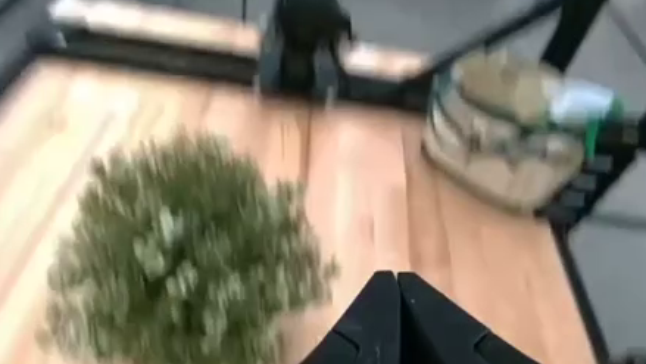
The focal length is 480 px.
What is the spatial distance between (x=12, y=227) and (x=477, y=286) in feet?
1.642

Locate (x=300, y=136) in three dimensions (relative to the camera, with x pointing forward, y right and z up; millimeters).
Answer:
(673, -29, 62)

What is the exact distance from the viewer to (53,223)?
0.513 metres

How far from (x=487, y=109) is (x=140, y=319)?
434 mm

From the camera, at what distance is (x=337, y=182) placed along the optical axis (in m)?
0.620

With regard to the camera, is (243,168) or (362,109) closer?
(243,168)

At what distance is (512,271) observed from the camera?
0.552 meters

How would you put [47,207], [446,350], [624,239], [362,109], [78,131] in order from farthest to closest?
1. [624,239]
2. [362,109]
3. [78,131]
4. [47,207]
5. [446,350]

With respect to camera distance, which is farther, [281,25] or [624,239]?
[624,239]

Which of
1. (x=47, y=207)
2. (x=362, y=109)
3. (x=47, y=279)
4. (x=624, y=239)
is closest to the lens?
(x=47, y=279)

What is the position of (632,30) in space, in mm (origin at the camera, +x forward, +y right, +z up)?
(3478, 2317, 1137)

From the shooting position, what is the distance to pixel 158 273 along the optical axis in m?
0.265

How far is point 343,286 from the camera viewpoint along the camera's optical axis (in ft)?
1.659

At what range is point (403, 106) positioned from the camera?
74.5 cm

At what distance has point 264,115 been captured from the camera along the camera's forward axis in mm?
695

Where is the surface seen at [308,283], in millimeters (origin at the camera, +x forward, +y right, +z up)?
(330, -10, -71)

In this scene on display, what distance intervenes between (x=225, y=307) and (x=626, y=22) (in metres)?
4.242

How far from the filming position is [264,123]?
68.2 cm

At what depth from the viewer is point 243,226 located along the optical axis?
292 mm

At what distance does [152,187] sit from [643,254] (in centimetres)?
207.2

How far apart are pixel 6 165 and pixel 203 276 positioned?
0.415 metres

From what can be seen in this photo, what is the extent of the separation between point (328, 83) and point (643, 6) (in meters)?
4.333

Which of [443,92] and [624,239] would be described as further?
[624,239]
